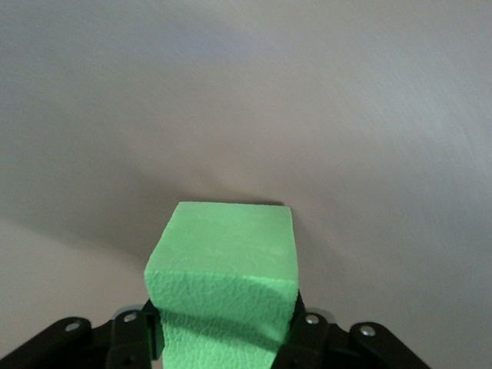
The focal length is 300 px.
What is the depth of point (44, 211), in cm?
17.7
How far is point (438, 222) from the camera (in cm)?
16.0
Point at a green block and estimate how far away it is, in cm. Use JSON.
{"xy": [221, 270], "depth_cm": 10.9}
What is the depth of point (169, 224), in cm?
13.6
